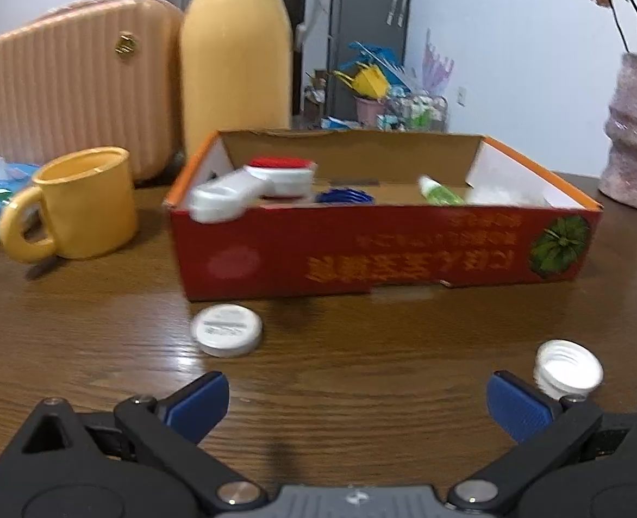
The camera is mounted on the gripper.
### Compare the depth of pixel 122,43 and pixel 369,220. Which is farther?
pixel 122,43

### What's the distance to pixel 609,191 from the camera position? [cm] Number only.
52.2

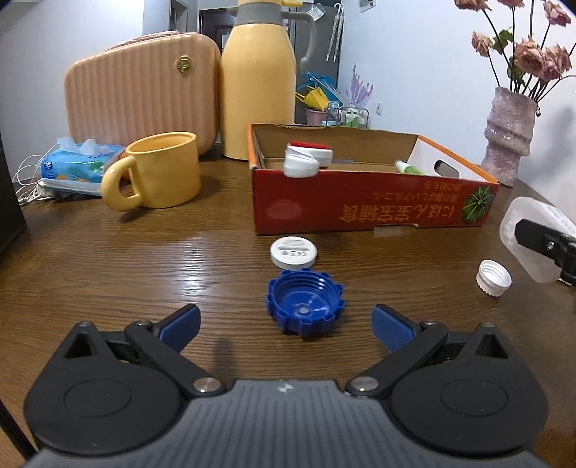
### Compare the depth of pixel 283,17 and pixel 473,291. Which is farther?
pixel 283,17

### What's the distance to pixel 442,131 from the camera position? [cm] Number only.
104.5

